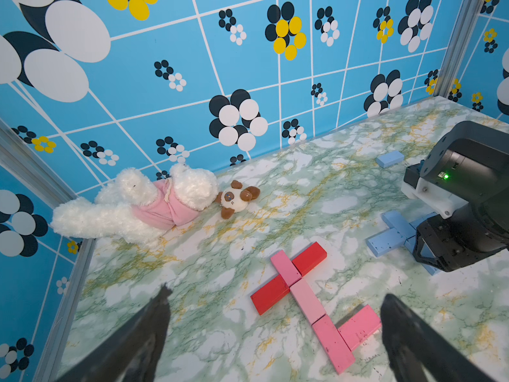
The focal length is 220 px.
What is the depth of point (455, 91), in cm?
78.3
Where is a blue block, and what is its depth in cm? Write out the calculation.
Pixel: (393, 158)
Opposite edges: (377, 163), (402, 154)
Apparent size = sqrt((402 - 377)**2 + (163 - 154)**2) = 27 px
Actual size ~ 6.8 cm
Depth = focal length * actual size / apparent size = 220 * 6.8 / 27 = 55.4 cm
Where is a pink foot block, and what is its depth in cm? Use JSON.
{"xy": [362, 325], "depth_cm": 31.6}
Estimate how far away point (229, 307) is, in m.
0.37
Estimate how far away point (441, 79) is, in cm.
78.6
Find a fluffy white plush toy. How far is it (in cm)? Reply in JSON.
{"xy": [136, 209], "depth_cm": 40.7}
